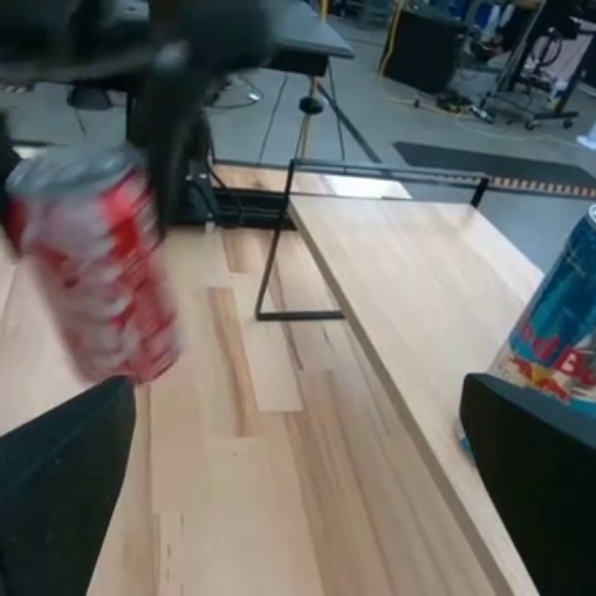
Laterally, the held can at pixel 95,267 lies away from the gripper tips by 3.2in left.
From where the picture was taken, the held can at pixel 95,267 is about 9.3in away.
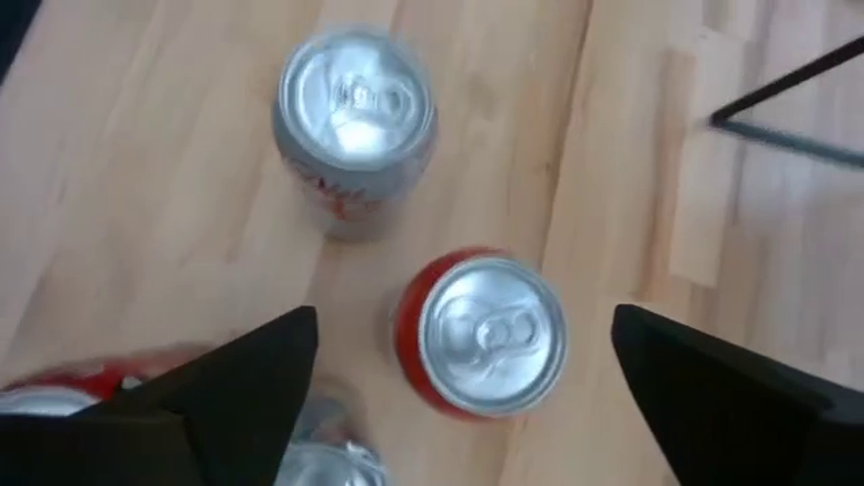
Laterally, the black shelf leg at pixel 797,77 lies away from the gripper tips by 8.7in right.
From where the picture was taken, the black shelf leg at pixel 797,77 is about 10.8in away.
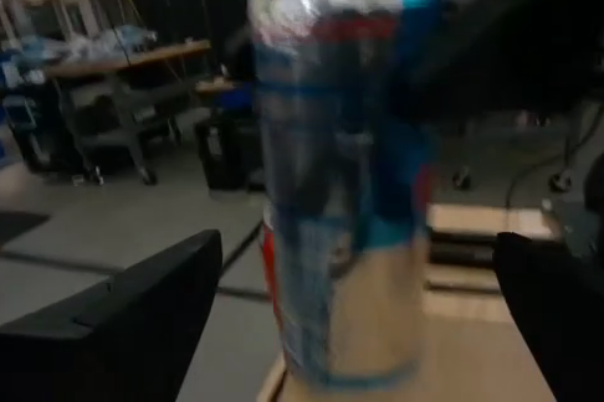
Laterally, the can at pixel 342,179 lies away from the gripper tips by 0.2in left.
From where the picture was taken, the can at pixel 342,179 is about 4.1in away.
